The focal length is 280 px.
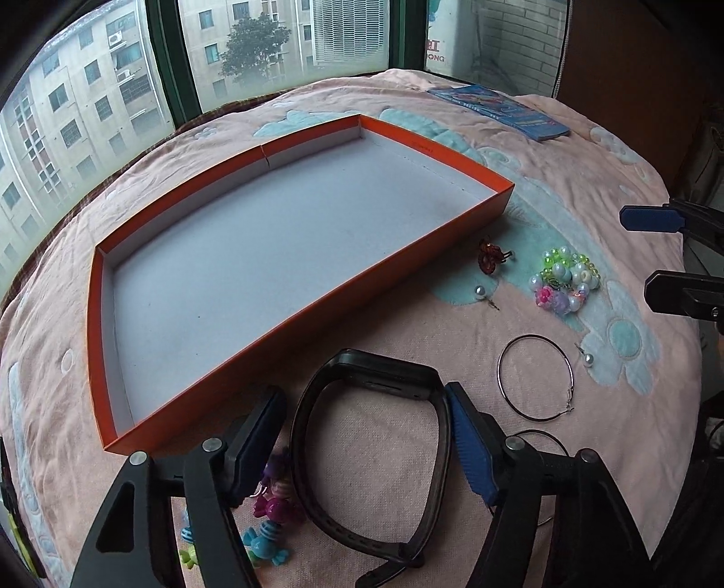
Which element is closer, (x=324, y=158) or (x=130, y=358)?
(x=130, y=358)

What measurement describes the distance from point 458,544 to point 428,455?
1.82 inches

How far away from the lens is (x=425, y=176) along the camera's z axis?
220 mm

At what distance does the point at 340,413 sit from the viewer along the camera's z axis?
11.9cm

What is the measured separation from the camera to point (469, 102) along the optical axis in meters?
0.358

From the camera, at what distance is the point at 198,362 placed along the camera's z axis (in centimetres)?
13.3

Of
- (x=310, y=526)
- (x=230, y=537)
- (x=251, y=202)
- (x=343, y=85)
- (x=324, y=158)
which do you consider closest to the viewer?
(x=230, y=537)

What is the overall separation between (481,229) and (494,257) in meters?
0.040

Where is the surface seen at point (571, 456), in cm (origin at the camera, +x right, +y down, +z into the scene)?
(10.5, 7.1, 9.7)

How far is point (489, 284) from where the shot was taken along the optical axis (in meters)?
0.156

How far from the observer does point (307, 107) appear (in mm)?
360

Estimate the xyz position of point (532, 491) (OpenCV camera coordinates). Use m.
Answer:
(0.044, 0.046, 0.051)

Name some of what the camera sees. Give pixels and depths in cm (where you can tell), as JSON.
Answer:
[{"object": "candy charms", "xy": [267, 510], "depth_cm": 8.9}, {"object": "hoop earrings", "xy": [533, 380]}, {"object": "black band", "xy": [371, 433]}, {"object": "orange tray", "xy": [362, 290], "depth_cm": 13.2}]

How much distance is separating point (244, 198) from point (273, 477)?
0.214m

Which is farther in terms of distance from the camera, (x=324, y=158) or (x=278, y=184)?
(x=324, y=158)

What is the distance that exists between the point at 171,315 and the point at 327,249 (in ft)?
0.365

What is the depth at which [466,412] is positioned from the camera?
0.090 meters

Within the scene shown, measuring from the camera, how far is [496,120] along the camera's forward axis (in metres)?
0.326
